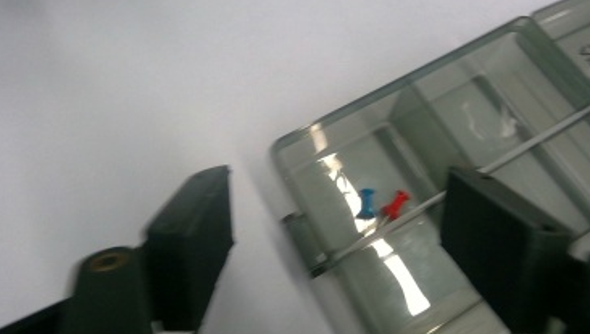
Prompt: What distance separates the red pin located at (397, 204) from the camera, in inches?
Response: Approximately 6.5in.

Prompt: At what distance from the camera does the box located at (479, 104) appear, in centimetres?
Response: Approximately 18.3cm.

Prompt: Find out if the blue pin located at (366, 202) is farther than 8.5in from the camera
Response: No.

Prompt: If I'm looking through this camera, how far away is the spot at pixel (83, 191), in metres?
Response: Approximately 0.178m.

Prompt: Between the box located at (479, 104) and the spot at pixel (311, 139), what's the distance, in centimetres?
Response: Approximately 9.9cm.

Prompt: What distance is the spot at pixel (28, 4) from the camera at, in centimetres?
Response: Approximately 21.7cm.

